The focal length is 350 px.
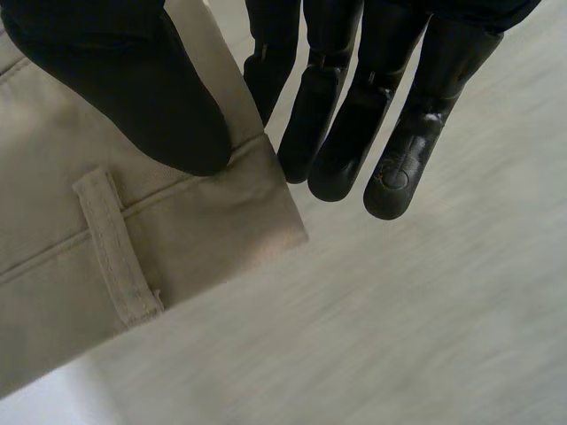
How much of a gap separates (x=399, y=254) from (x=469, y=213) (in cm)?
12.6

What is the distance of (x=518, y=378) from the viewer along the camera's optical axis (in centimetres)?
48.9

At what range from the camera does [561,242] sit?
51.4 cm

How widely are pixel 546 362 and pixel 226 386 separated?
0.460m

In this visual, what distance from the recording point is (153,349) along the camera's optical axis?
0.533 metres

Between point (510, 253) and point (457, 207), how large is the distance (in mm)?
101

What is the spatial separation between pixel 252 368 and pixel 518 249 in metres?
0.435

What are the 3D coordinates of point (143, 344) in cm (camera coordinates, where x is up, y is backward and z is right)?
(-20.9, -53.5, -21.0)

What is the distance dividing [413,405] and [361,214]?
0.284 m

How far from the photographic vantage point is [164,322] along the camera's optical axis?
0.538 m

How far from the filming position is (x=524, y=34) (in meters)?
0.564

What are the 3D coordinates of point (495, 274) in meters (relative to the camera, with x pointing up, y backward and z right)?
(-0.096, -0.513, 0.319)

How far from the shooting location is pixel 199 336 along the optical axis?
531 millimetres

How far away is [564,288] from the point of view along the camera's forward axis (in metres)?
0.503

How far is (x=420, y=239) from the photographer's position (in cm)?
52.9

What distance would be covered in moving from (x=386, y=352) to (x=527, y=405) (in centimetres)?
20.2

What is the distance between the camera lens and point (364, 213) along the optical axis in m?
0.542

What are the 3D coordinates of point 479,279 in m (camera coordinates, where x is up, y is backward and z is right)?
(-0.104, -0.514, 0.296)
